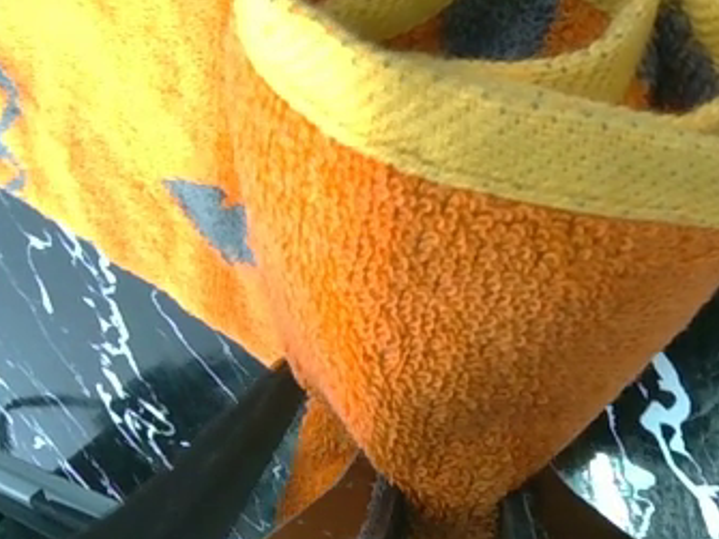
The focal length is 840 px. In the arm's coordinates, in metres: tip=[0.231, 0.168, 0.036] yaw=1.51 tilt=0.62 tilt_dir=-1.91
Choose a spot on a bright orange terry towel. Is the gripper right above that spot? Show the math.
Bright orange terry towel: pixel (441, 114)
Where the gripper would land: (533, 347)
Gap right in the picture ≈ 0.017 m (measured parallel to the ground, though from here the point appears left of the landing spot)
Gap up in the picture ≈ 0.076 m
Picture right, in the arm's axes = (cos(yaw), sin(yaw)) = (cos(1.51), sin(1.51)) = (0.061, 0.998)
Picture up, in the arm's axes = (-sin(yaw), cos(yaw)) = (-0.998, 0.061)
Move = gap right × picture right + gap up × picture up = 0.017 × (0.061, 0.998) + 0.076 × (-0.998, 0.061) = (-0.075, 0.022) m
Goal = tip + move = (0.231, 0.168) + (-0.075, 0.022) = (0.156, 0.190) m
Length of the move = √((-0.075)² + 0.022²) = 0.078 m
Lined up (within 0.02 m)? 0.078 ≥ 0.02, so no
